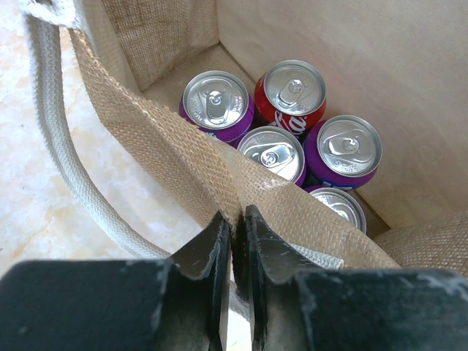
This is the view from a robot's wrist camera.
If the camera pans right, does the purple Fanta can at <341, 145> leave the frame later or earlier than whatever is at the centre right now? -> Later
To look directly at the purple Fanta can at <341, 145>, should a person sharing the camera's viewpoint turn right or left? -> Right
